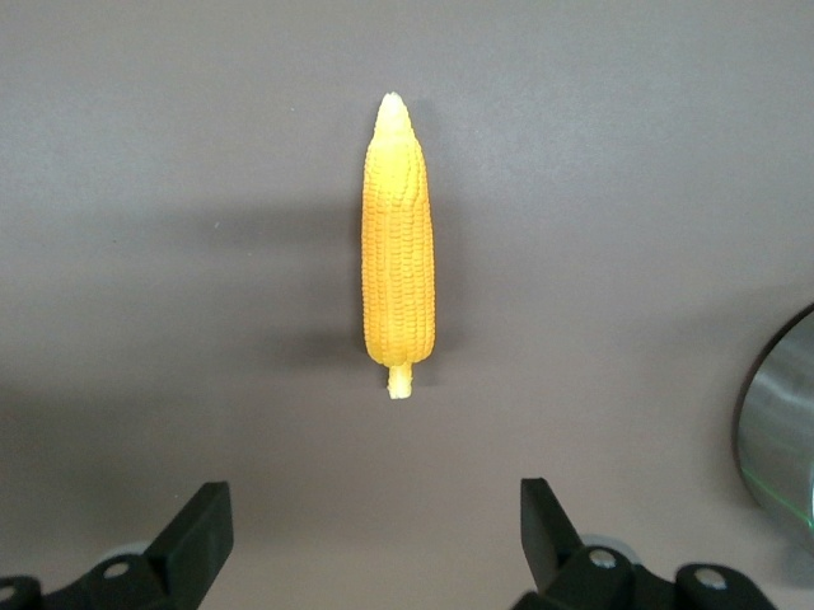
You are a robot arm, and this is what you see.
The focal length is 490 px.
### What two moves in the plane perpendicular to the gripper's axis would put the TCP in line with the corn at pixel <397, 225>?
0.4 cm right / 9.4 cm up.

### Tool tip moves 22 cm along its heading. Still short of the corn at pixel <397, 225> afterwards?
No.

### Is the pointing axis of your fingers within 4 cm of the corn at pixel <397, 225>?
No.

